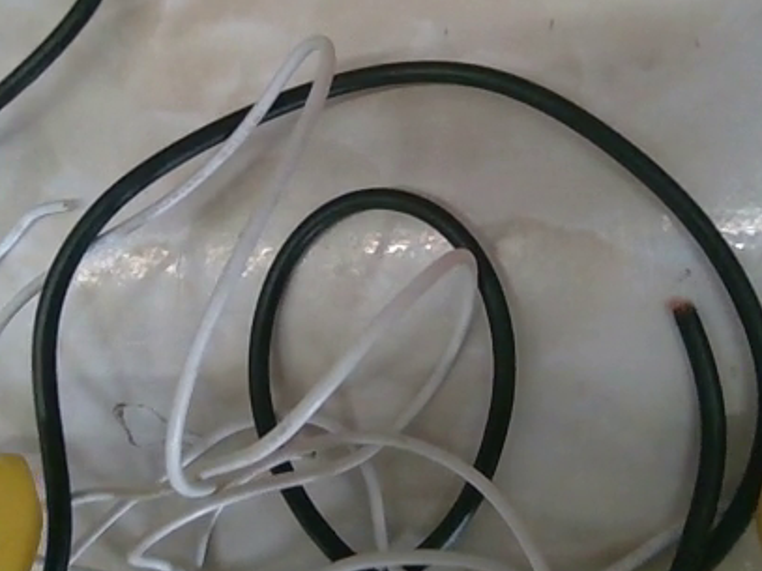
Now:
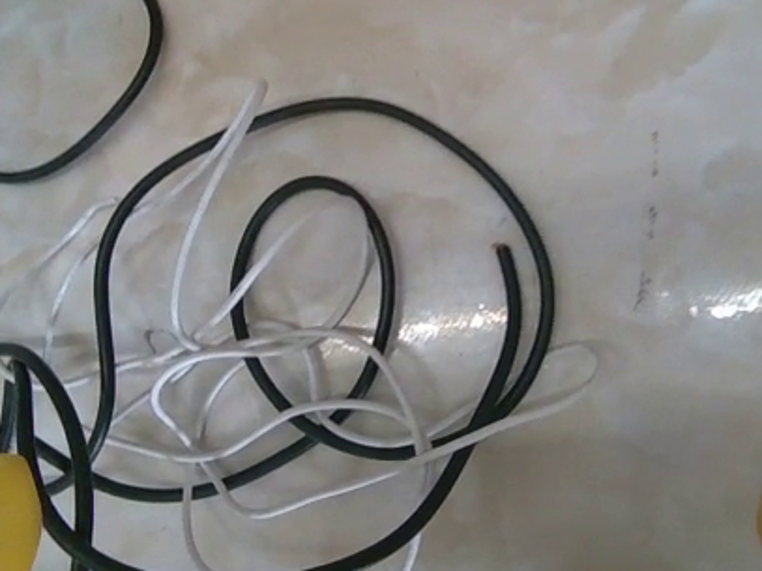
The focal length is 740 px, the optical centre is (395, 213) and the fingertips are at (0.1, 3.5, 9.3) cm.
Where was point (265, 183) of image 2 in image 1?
[302, 195]
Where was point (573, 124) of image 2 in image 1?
out of view
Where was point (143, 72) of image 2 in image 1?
out of view
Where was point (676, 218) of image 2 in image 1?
out of view
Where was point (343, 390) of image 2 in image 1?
[426, 521]
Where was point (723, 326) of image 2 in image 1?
out of view
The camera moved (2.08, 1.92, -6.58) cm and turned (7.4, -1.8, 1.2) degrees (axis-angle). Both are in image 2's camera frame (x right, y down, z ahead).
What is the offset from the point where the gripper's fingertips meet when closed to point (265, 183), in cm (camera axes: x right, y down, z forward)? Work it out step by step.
In image 1: (302, 195)
Lens distortion: small
Without the rotation = (302, 195) rotated by (-7.4, 1.8, -1.2) degrees = (326, 292)
Parallax in y = 292 - 183 = 109 px
Pixels from centre = 292 - 213 = 79 px
Depth = (focal length * move down - pixels from centre * move ahead) / parallax = (740 * 1.92 - 79 * (-6.58)) / 109 = (1420.8 - (-519.82)) / 109 = 1940.62 / 109 = 17.8 cm
Right of the camera = (x - centre x) * depth / focal length = (265 - 395) * 17.8 / 740 = -3.1 cm
Down from the camera = (y - centre y) * depth / focal length = (183 - 213) * 17.8 / 740 = -0.7 cm
Offset = (right, down, depth) - fingertips = (-3.1, -0.7, 17.8) - (0.1, 3.5, 9.3) = (-3.2, -4.2, 8.5) cm
Between the fingers? no
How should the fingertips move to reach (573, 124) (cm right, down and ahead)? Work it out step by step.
In image 1: out of view, so can't triangulate
Depth ≈ 16.5 cm
Right of the camera = (x - centre x) * depth / focal length = (573 - 395) * 16.5 / 740 = 4.0 cm
Down from the camera = (y - centre y) * depth / focal length = (124 - 213) * 16.5 / 740 = -2.0 cm
Offset = (right, down, depth) - fingertips = (4.0, -2.0, 16.5) - (0.1, 3.5, 9.3) = (3.9, -5.5, 7.2) cm
Between the fingers? no
